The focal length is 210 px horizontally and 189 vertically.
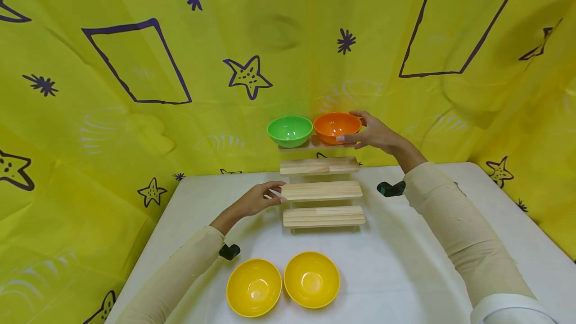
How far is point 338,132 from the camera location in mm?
538

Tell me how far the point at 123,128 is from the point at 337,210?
1.992 ft

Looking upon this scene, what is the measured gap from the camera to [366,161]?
688mm

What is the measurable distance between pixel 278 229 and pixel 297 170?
188 mm

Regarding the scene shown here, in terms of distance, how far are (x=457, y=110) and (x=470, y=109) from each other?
25 mm

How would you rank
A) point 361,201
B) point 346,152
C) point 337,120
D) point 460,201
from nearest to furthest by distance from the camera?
point 460,201, point 337,120, point 361,201, point 346,152

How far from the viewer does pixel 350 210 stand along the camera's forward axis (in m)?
0.530

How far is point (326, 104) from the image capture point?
1.742 ft

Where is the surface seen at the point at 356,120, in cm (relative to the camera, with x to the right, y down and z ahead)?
(17.7, -11.4, 51.9)

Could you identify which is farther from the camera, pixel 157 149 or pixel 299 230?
pixel 157 149

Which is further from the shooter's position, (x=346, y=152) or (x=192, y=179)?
(x=192, y=179)

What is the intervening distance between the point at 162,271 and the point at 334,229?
0.391m

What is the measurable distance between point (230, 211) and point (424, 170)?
0.396 metres

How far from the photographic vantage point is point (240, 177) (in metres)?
0.732

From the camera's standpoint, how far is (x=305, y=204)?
70.2 cm

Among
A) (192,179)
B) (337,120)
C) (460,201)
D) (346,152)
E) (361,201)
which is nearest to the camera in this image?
(460,201)

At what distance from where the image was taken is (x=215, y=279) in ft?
1.607

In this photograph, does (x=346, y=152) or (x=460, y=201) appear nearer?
(x=460, y=201)

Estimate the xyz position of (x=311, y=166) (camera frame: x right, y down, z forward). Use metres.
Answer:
(0.070, 0.011, 0.550)

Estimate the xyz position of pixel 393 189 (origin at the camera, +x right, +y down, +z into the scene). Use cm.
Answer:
(21.7, 5.9, 42.4)

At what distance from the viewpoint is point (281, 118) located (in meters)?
0.530

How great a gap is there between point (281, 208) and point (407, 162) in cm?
35.8

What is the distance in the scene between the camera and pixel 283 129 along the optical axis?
542 millimetres
